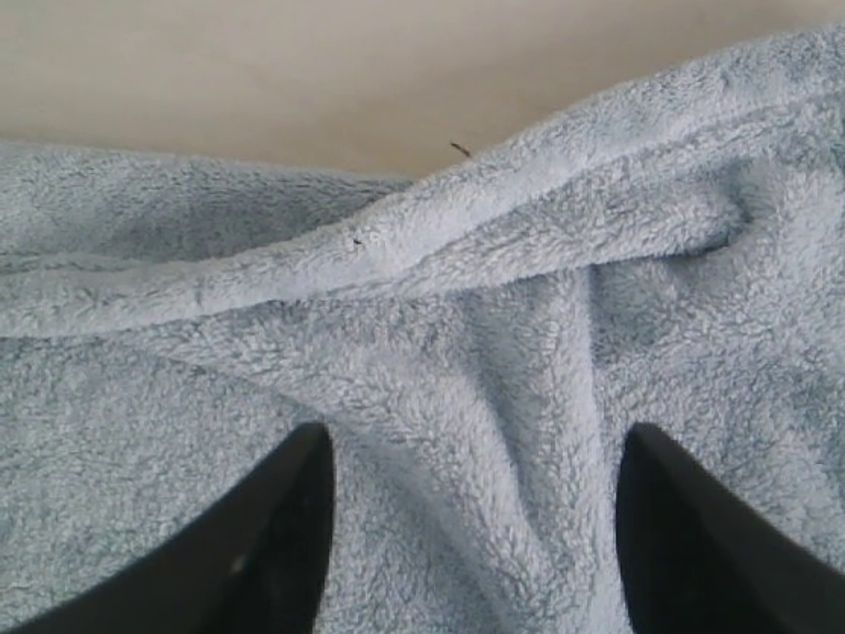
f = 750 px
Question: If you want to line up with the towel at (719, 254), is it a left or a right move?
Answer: With the gripper as reference, the towel at (719, 254) sits to the right.

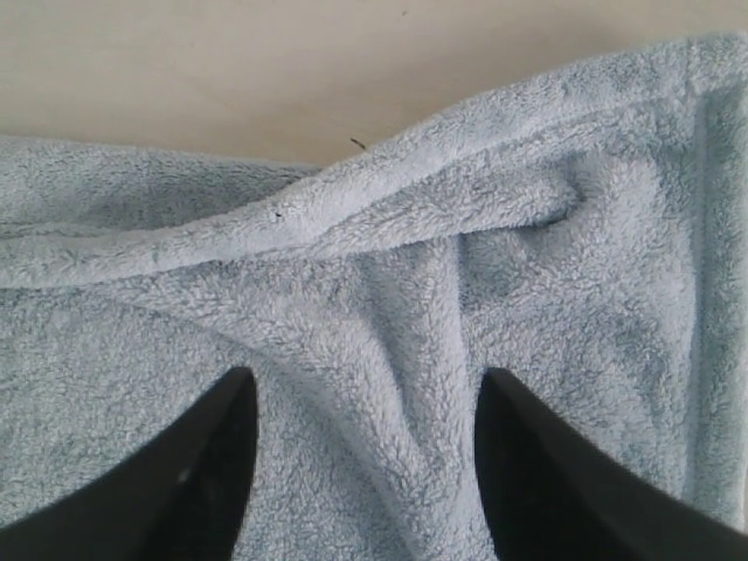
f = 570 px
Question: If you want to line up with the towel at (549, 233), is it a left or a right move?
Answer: With the gripper as reference, the towel at (549, 233) sits to the right.

